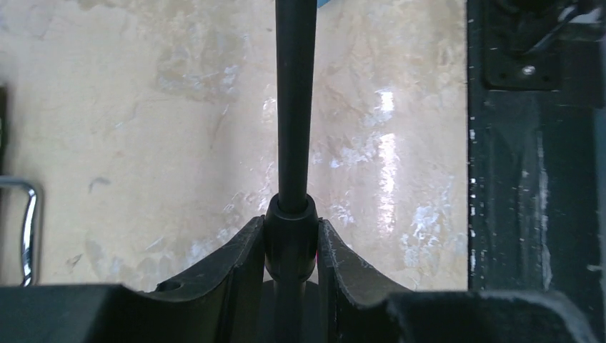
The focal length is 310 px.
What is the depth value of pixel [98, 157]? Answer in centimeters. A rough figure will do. 28 centimeters
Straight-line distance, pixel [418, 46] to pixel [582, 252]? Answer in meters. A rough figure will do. 0.24 meters
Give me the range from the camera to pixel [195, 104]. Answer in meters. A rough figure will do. 0.29 meters
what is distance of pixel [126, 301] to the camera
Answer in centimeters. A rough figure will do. 4 centimeters
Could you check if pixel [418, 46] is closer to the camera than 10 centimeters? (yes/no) no
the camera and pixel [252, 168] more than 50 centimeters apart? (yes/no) no
